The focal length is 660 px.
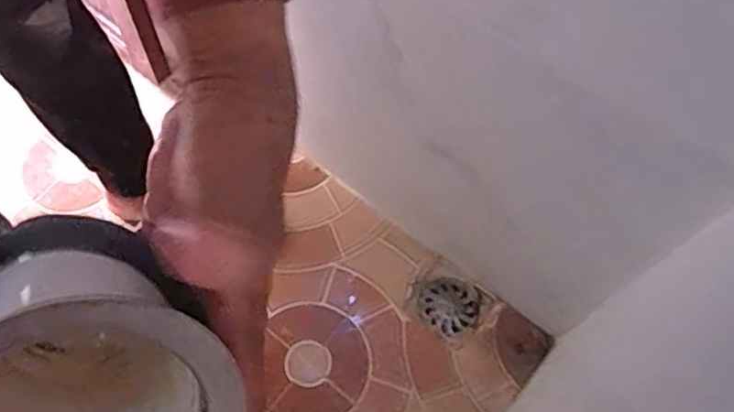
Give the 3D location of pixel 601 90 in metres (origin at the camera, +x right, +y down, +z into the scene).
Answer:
(0.194, -0.097, 0.570)

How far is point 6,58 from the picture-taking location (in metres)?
0.674

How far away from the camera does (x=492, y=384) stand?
35.95 inches

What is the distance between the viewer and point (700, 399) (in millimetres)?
680

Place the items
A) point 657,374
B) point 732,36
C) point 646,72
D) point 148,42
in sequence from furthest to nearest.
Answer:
point 148,42
point 657,374
point 646,72
point 732,36

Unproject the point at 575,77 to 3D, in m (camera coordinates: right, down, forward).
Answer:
(0.174, -0.109, 0.572)

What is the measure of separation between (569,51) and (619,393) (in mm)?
405

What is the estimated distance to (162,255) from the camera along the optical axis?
0.241m

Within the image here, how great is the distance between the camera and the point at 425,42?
63.7 centimetres

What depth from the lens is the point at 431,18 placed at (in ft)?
1.987

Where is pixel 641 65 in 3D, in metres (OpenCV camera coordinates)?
(0.211, -0.109, 0.532)

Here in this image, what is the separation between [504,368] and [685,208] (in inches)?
15.66

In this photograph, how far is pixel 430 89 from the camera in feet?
2.275

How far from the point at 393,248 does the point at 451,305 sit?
115 millimetres

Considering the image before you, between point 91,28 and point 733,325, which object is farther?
point 91,28

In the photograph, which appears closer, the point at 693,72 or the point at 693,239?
the point at 693,72

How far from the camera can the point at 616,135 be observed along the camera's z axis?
0.603m

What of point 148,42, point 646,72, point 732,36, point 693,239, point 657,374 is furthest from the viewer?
point 148,42

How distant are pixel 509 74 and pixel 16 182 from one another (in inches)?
42.18

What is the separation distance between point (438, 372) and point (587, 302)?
25.0cm

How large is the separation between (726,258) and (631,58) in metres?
0.199

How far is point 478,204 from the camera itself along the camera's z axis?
0.793m

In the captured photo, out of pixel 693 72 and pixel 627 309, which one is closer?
pixel 693 72
